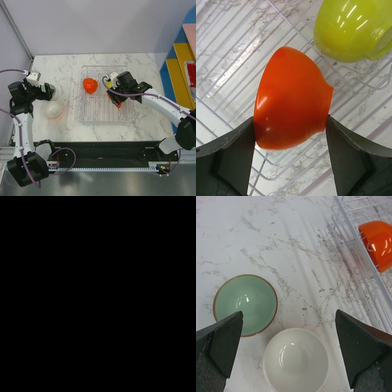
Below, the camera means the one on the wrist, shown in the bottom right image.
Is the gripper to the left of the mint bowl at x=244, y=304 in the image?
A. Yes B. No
B
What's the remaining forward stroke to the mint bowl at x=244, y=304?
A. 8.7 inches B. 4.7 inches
B
